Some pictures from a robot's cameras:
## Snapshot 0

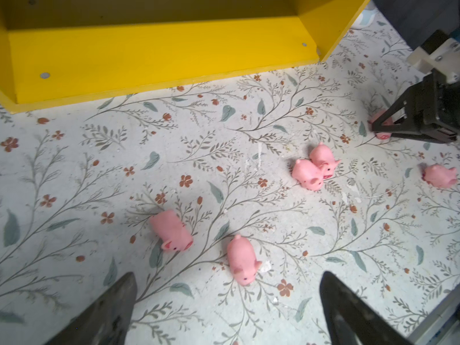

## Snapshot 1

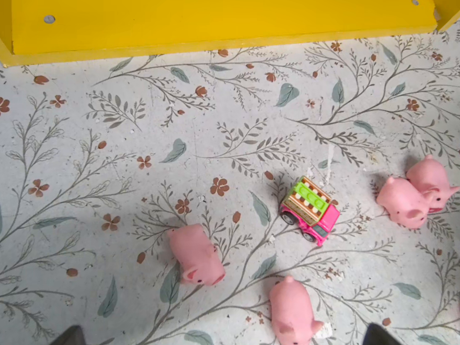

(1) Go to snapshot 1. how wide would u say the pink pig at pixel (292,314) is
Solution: 1.3 inches.
